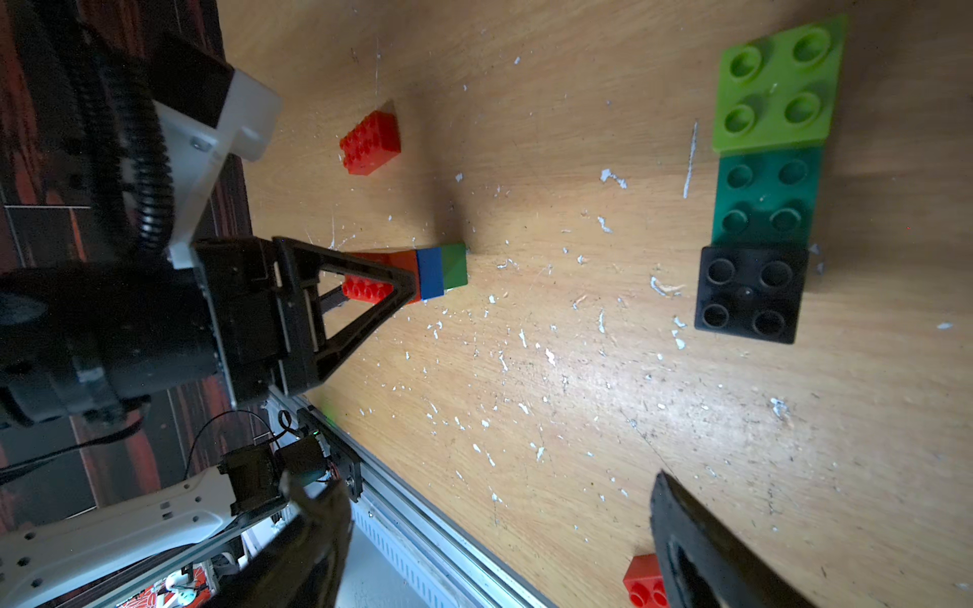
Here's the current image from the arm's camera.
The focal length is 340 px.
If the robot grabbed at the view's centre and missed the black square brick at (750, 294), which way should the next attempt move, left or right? right
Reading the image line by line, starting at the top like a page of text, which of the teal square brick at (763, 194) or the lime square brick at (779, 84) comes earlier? the lime square brick
